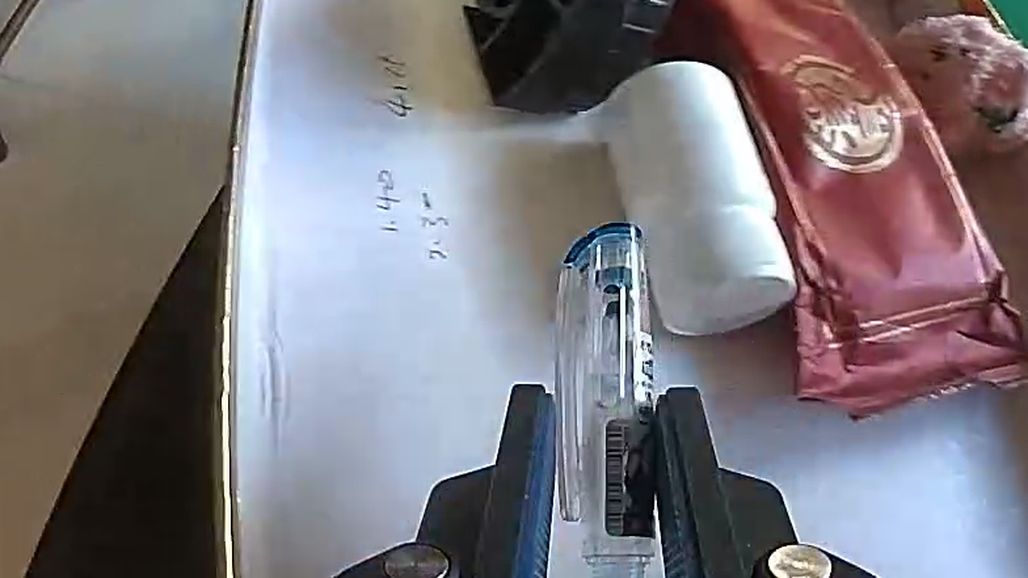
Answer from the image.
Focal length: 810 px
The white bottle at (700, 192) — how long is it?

6.3 cm.

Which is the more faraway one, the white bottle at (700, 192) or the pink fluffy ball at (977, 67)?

The pink fluffy ball.

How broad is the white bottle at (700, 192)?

3.1 cm.

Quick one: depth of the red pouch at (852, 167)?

19.4 cm.

